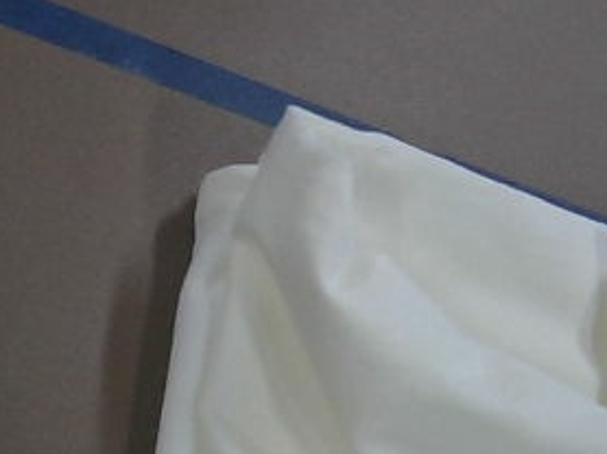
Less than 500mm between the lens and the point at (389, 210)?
Yes.
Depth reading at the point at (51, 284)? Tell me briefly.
Roughly 198mm from the viewpoint.
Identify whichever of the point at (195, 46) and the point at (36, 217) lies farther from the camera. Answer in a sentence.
It's the point at (195, 46).
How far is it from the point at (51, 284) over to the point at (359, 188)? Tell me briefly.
Roughly 72mm.
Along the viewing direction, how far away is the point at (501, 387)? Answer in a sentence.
It's about 221mm away.
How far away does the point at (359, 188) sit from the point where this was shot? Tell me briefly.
Estimated at 228mm.
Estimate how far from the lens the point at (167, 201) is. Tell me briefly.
Around 216mm.
